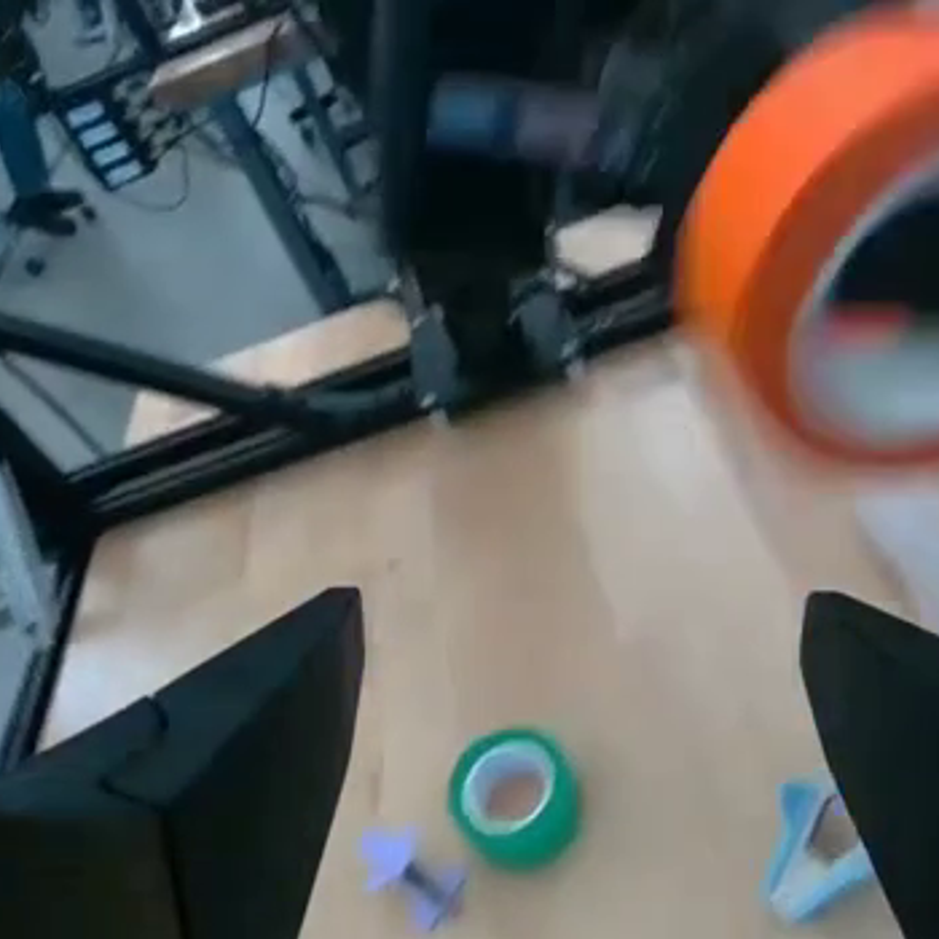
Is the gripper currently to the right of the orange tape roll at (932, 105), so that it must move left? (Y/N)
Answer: N
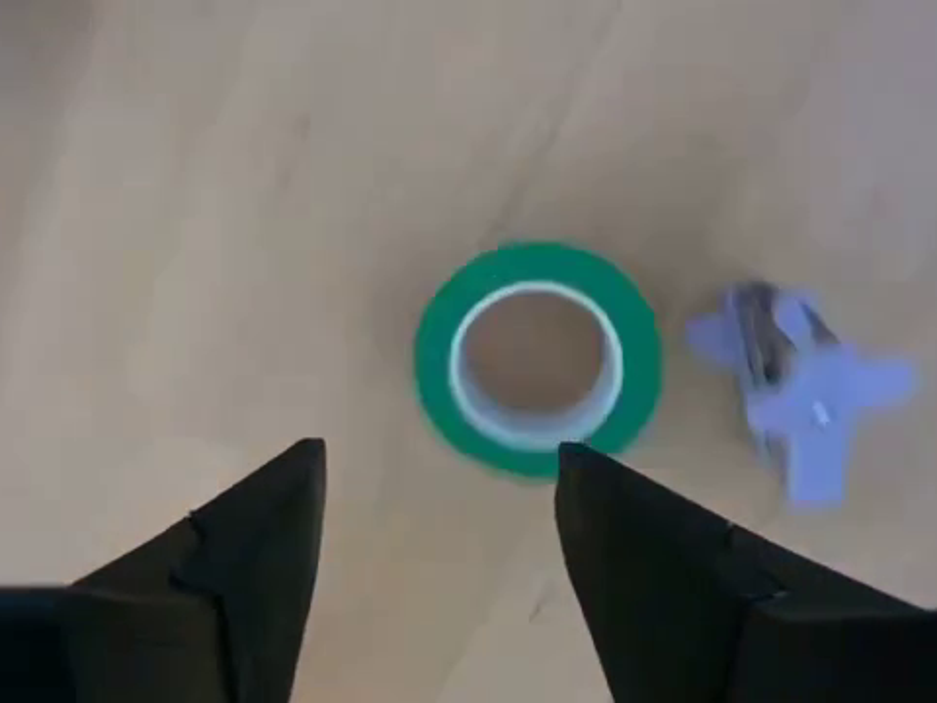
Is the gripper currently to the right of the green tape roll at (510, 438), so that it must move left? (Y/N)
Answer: N
